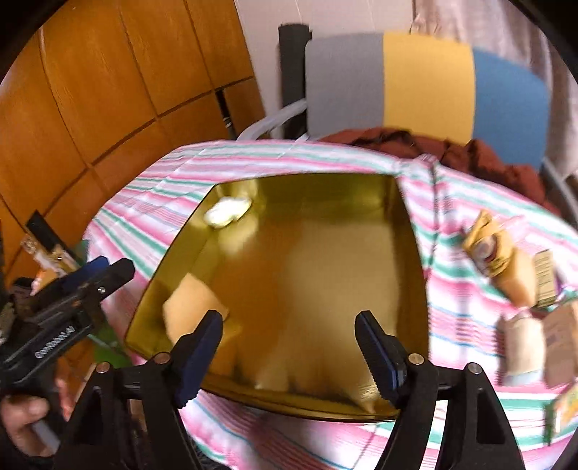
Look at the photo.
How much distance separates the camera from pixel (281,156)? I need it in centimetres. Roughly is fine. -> 46
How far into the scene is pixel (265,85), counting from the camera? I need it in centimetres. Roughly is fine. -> 116
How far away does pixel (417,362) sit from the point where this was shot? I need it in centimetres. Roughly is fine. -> 7
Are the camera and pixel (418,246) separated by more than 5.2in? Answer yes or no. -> Yes.
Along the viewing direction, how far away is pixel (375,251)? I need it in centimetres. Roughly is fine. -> 25
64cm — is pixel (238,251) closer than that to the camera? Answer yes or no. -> Yes.
